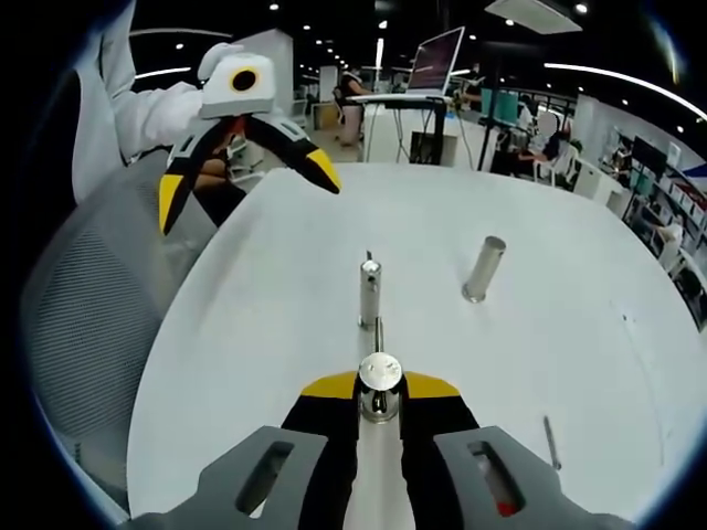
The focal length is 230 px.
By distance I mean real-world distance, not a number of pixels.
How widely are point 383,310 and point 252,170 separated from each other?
129.86 inches

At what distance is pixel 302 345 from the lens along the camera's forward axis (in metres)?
0.17

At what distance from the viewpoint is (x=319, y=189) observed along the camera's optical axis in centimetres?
39.3

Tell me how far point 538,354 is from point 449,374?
9.3cm

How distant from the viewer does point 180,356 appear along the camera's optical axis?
0.493 ft

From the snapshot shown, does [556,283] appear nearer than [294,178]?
Yes

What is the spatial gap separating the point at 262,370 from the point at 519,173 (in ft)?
7.73

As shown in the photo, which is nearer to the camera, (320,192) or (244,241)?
(244,241)

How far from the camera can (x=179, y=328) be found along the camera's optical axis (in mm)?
171

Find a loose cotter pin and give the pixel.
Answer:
[549,441]

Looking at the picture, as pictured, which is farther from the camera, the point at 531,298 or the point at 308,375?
the point at 531,298

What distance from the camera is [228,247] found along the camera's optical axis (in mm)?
267

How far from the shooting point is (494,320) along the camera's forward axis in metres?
0.19

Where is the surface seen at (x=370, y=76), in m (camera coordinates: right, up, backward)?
(0.048, 4.089, -3.708)

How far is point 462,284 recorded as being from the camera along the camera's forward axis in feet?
0.74

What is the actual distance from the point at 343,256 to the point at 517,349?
0.20 m

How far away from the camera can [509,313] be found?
0.20 m

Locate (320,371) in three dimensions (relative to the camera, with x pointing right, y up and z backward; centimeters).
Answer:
(-3.5, -7.4, -15.7)
